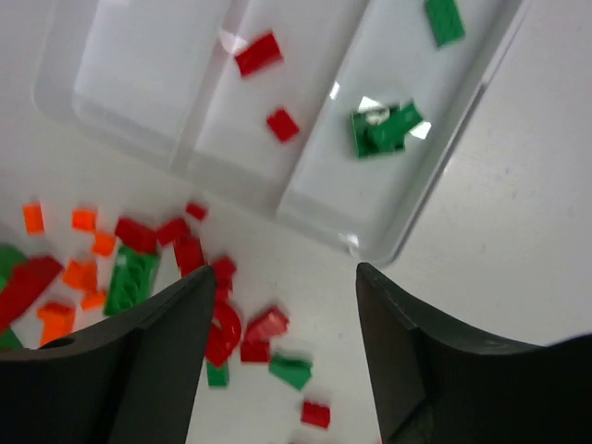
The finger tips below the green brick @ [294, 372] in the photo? No.
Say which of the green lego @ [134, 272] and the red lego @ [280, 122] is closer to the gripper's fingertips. The red lego.
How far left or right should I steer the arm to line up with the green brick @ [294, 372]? 0.3cm to the right.
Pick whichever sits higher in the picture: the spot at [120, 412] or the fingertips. The fingertips.
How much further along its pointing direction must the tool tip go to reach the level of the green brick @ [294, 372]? 1.6cm.
